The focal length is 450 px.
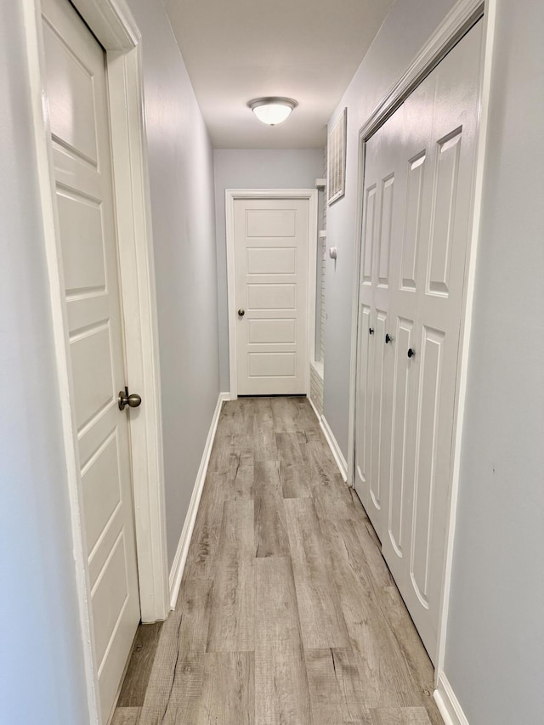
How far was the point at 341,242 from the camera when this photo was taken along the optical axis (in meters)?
3.08

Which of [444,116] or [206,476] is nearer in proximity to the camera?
[444,116]

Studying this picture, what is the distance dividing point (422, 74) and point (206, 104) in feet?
6.43

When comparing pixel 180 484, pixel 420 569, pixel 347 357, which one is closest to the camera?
pixel 420 569

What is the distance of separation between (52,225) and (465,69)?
1.19 metres

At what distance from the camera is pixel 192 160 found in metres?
2.80

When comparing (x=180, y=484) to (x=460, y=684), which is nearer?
(x=460, y=684)

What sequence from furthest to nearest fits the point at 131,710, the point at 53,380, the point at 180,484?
the point at 180,484, the point at 131,710, the point at 53,380

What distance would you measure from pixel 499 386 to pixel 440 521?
0.59 meters

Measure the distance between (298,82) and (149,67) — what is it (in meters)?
1.40

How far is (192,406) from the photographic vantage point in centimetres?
259

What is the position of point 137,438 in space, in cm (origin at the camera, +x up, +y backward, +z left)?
(-27, -161, 48)

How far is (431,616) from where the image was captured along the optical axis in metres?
1.55

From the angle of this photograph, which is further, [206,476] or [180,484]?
[206,476]

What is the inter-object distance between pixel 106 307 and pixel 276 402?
134 inches

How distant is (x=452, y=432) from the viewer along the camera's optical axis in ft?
4.42

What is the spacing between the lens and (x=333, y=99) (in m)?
3.02

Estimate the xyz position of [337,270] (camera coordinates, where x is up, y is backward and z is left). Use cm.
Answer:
(66, -322, -47)

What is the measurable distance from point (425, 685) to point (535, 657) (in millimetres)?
721

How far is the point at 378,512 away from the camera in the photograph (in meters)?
2.26

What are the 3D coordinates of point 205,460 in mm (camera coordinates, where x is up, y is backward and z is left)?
(-674, -3098, 460)

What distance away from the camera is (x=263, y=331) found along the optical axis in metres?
4.75

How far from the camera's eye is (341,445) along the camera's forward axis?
3.11m
